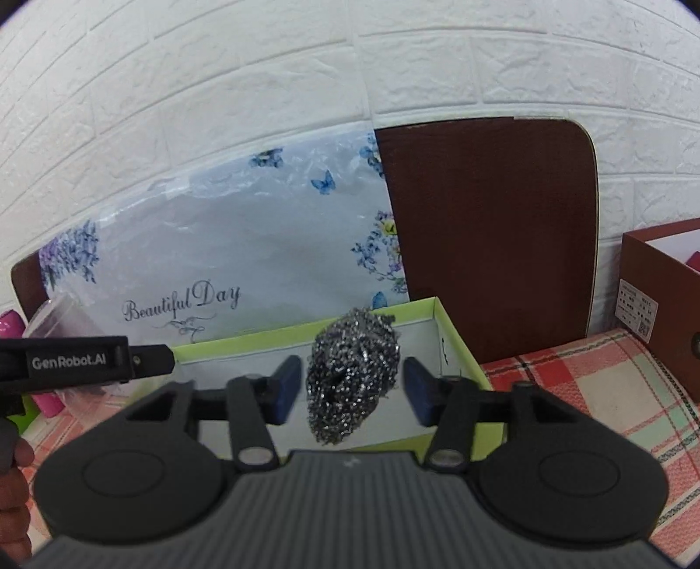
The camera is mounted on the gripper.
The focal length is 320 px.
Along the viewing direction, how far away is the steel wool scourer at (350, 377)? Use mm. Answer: The depth is 123 mm.
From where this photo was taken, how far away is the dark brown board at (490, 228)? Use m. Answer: It's 0.268 m away.
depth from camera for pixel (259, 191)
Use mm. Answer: Roughly 265 mm from the viewpoint.
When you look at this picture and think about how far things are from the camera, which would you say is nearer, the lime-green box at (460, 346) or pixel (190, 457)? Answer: Pixel (190, 457) is closest.
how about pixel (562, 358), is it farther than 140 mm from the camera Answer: Yes.
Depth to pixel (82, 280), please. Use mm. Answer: I'd estimate 309 mm.
